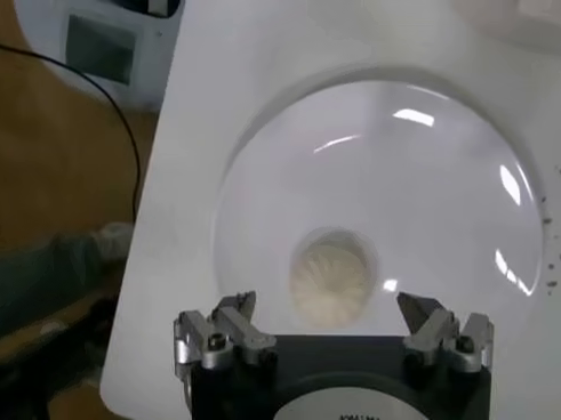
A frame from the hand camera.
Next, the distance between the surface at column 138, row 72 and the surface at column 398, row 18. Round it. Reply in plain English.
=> I'd say 75 cm.
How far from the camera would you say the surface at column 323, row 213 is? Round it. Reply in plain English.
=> Estimated at 37 cm.
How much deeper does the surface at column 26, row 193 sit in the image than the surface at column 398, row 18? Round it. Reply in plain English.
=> The surface at column 26, row 193 is farther by 90 cm.
